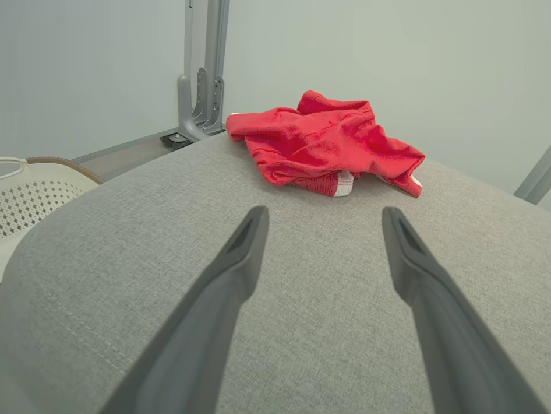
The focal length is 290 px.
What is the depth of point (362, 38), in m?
0.668
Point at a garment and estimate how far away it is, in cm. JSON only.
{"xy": [317, 143], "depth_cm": 26.6}
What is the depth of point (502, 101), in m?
0.639
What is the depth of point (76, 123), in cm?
59.4
